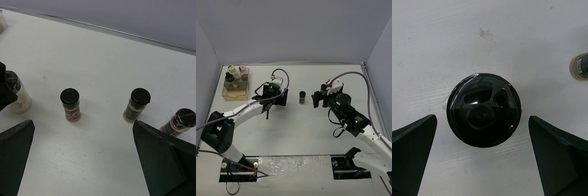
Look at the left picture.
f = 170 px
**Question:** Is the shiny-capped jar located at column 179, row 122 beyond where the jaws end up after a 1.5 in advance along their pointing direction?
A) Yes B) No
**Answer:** A

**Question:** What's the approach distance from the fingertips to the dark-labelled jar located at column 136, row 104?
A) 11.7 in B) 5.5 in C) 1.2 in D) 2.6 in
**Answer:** B

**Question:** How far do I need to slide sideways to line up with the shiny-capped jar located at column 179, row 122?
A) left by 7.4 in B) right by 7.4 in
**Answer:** B

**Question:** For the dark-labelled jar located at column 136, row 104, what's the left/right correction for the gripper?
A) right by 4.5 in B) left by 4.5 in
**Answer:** A

